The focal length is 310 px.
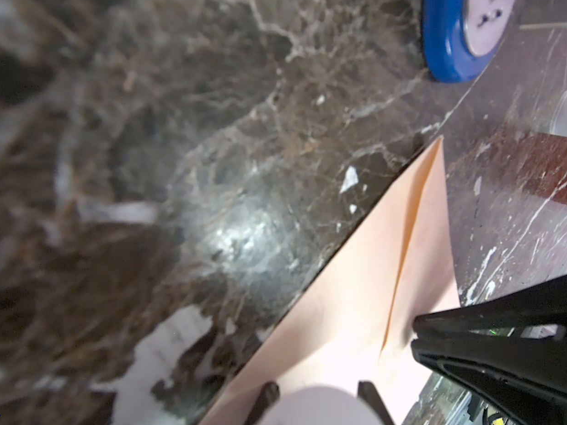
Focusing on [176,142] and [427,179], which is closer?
[176,142]

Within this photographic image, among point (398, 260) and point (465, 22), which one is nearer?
point (465, 22)

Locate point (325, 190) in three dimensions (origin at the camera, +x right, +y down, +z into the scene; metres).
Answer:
(0.011, -0.005, 0.080)

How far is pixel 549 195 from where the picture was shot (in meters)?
0.248

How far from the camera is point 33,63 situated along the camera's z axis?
0.139 feet

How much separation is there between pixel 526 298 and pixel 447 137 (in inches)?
3.09

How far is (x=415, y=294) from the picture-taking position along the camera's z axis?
0.442ft

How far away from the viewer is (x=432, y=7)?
0.249 ft

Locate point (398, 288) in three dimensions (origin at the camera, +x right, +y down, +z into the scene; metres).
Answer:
(0.047, 0.029, 0.120)

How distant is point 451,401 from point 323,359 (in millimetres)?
264

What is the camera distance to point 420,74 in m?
0.087

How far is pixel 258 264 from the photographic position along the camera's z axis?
75mm

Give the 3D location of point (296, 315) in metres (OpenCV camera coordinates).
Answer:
(0.004, 0.028, 0.089)

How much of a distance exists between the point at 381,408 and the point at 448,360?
7.0 cm

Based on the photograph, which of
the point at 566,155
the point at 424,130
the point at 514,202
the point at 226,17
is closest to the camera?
the point at 226,17

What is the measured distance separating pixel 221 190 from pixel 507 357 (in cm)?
12.1

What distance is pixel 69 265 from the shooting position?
0.052 m

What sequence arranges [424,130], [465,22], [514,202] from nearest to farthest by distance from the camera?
[465,22] < [424,130] < [514,202]

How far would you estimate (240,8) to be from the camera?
0.054 metres

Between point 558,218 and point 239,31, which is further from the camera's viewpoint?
point 558,218

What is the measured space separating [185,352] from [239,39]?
0.202 feet

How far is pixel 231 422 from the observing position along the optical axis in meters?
0.089
